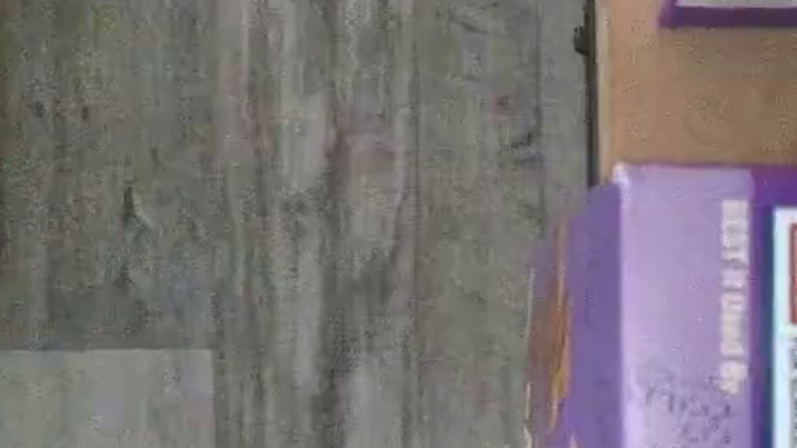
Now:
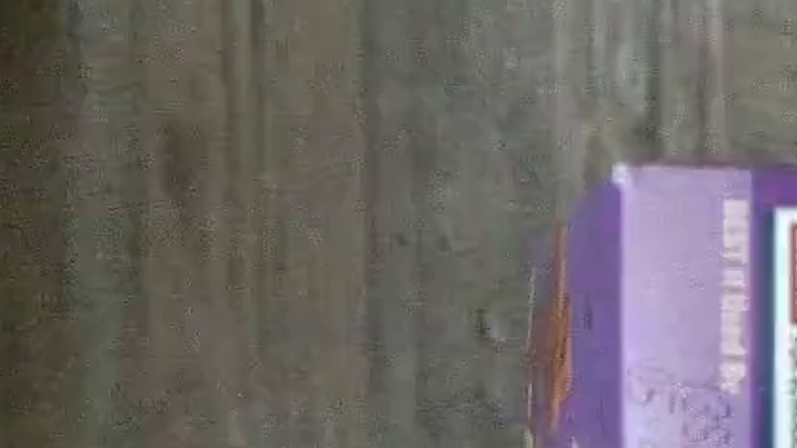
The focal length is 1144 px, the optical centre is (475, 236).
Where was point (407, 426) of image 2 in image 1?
[39, 320]
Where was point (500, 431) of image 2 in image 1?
[147, 325]
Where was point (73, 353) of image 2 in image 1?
out of view
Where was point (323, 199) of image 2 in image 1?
out of view
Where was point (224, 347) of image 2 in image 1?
out of view
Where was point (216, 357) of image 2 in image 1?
out of view
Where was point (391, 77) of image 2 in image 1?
out of view
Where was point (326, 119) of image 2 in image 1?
out of view
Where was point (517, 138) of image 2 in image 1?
out of view
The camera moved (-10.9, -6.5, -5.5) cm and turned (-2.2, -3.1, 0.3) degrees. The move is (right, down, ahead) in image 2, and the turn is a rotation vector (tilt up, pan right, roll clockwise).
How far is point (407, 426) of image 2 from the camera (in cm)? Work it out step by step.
Same point in image 1: (39, 320)
Lens distortion: small
Without the rotation = (39, 320) rotated by (2.2, 3.1, -0.3) degrees = (110, 277)
Parallax in x = 110 - 407 = -297 px
Pixels from centre = 110 - 475 = -365 px
Depth = (focal length · move right - pixels from centre · move ahead) / parallax = (1144 · (-10.9) - (-365) · (-5.5)) / (-297) = (-12469.6 - 2007.5) / (-297) = -14477.1 / (-297) = 48.7 cm
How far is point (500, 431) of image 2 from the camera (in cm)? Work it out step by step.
Same point in image 1: (147, 325)
Lens distortion: small
Without the rotation = (147, 325) rotated by (2.2, 3.1, -0.3) degrees = (214, 282)
Parallax in x = 214 - 500 = -286 px
Pixels from centre = 214 - 475 = -261 px
Depth = (focal length · move right - pixels from centre · move ahead) / parallax = (1144 · (-10.9) - (-261) · (-5.5)) / (-286) = (-12469.6 - 1435.5) / (-286) = -13905.1 / (-286) = 48.6 cm
